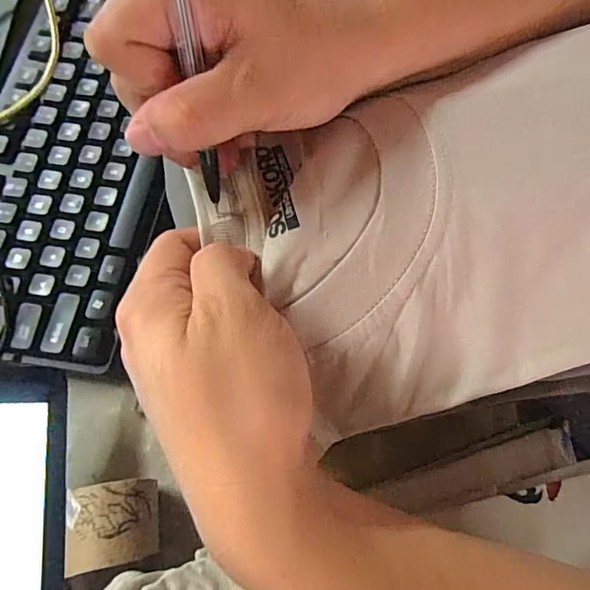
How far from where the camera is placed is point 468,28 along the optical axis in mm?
223

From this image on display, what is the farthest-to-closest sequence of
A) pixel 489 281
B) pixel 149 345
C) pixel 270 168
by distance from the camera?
1. pixel 270 168
2. pixel 489 281
3. pixel 149 345

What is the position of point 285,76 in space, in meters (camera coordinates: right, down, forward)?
(-0.002, -0.082, 0.181)

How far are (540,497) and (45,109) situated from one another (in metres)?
0.403

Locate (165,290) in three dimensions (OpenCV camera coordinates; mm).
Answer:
(-44, -1, 178)

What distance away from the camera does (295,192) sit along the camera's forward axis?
0.205 metres

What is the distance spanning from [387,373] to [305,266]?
2.32 inches

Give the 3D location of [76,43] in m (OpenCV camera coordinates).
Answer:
(-0.152, -0.181, 0.377)

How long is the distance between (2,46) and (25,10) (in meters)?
0.034

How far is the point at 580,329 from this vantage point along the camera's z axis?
18.0 centimetres

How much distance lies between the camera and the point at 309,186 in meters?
0.205

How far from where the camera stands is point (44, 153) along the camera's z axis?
34.9cm

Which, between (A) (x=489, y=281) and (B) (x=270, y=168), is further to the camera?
(B) (x=270, y=168)

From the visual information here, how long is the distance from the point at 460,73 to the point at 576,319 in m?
0.145

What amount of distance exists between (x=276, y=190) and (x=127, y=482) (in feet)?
0.560

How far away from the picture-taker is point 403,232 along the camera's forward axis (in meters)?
0.195

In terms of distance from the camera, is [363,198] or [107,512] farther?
[107,512]

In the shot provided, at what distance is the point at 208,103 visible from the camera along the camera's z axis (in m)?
0.175

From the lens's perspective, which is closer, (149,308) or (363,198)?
(149,308)

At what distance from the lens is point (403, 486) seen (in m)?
0.246

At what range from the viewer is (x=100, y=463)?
29.9cm

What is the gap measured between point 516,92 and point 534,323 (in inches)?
4.30

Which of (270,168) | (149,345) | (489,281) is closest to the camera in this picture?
(149,345)
